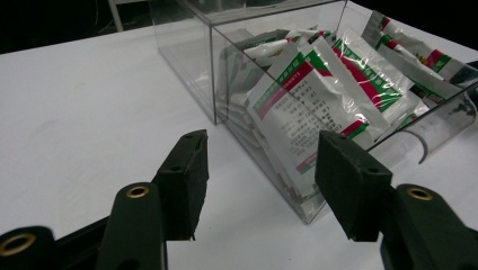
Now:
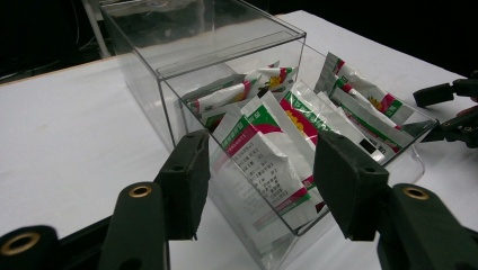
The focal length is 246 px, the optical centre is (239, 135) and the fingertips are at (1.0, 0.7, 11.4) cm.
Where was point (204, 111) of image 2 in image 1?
[250, 61]
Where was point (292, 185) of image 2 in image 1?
[347, 118]
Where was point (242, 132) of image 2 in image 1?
[298, 69]
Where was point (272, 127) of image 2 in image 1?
[322, 71]
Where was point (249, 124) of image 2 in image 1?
[305, 62]
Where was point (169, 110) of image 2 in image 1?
[215, 62]
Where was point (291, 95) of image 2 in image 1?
[341, 42]
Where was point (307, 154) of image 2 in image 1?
[357, 97]
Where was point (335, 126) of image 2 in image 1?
[384, 73]
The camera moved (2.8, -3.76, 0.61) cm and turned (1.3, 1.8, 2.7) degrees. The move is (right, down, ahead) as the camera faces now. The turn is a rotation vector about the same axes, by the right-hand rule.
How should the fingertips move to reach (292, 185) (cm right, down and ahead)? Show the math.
Match in image 1: (347, 118)
Lens distortion: small
Without the rotation = (347, 118) rotated by (-1.3, -1.8, -2.7) degrees = (337, 119)
Shift in y = 119 - 185 = -66 px
Pixels from centre = 119 - 135 = -16 px
Depth = (focal length * move down - pixels from centre * move ahead) / shift = (246 * (-3.76) - (-16) * 0.61) / (-66) = (-924.96 - (-9.76)) / (-66) = -915.2 / (-66) = 13.9 cm
Right of the camera = (x - centre x) * depth / focal length = (292 - 239) * 13.9 / 246 = 3.0 cm
Down from the camera = (y - centre y) * depth / focal length = (185 - 135) * 13.9 / 246 = 2.8 cm
Offset = (right, down, depth) - fingertips = (3.0, 2.8, 13.9) - (1.0, 0.7, 11.4) = (2.0, 2.1, 2.5) cm
Is that point where the fingertips would close? no
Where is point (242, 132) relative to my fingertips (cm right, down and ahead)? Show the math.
Match in image 1: (298, 69)
Lens distortion: small
Without the rotation = (298, 69) rotated by (-1.3, -1.8, -2.7) degrees = (287, 73)
Shift in y = 73 - 132 = -59 px
Pixels from centre = 73 - 135 = -62 px
Depth = (focal length * move down - pixels from centre * move ahead) / shift = (246 * (-3.76) - (-62) * 0.61) / (-59) = (-924.96 - (-37.82)) / (-59) = -887.14 / (-59) = 15.0 cm
Right of the camera = (x - centre x) * depth / focal length = (242 - 239) * 15.0 / 246 = 0.2 cm
Down from the camera = (y - centre y) * depth / focal length = (132 - 135) * 15.0 / 246 = -0.2 cm
Offset = (right, down, depth) - fingertips = (0.2, -0.2, 15.0) - (1.0, 0.7, 11.4) = (-0.8, -0.9, 3.6) cm
Is that point where the fingertips would close? no
